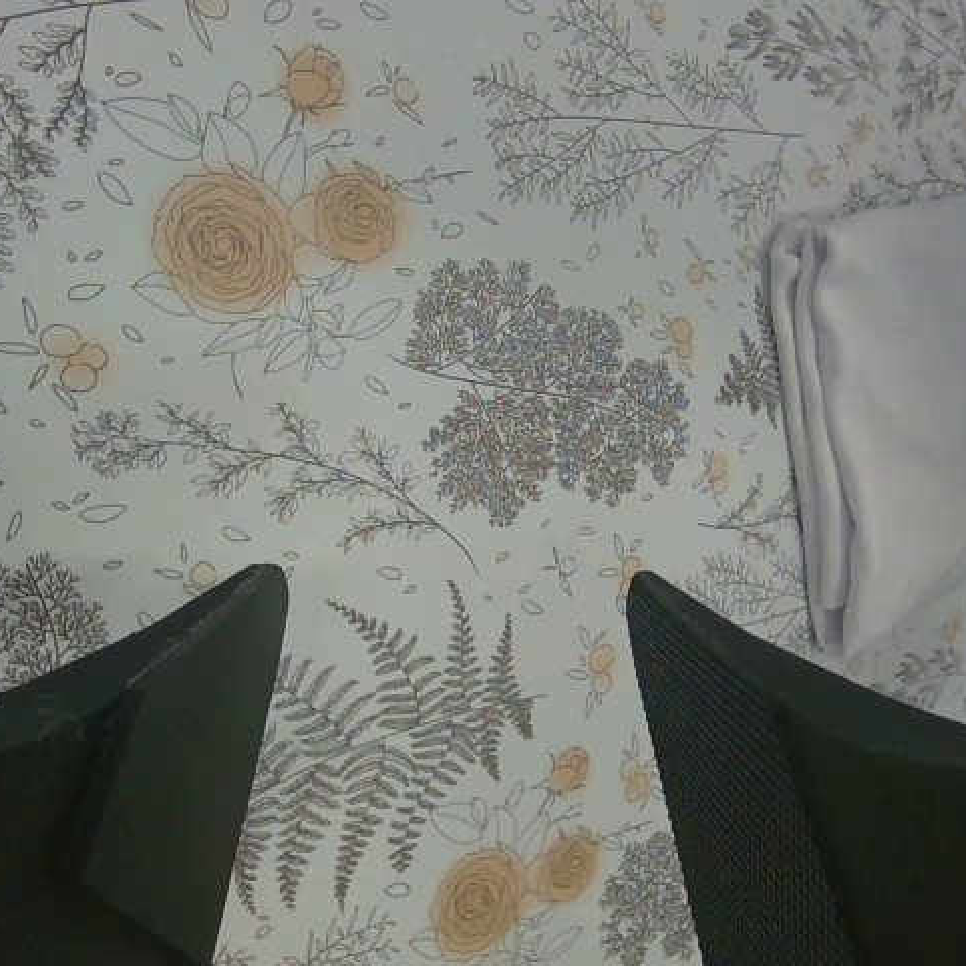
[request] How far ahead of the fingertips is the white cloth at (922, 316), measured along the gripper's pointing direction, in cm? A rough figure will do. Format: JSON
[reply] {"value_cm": 22}
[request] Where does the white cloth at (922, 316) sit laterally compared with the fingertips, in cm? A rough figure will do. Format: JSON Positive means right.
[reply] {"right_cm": 22}
